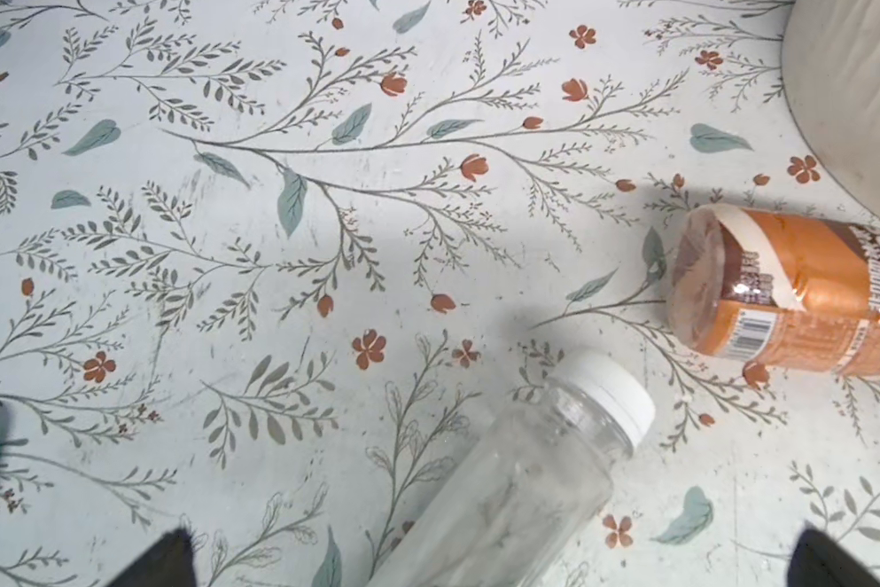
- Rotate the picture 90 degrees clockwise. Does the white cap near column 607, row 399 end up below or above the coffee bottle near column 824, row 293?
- above
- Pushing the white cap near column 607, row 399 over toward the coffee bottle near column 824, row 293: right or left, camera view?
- right
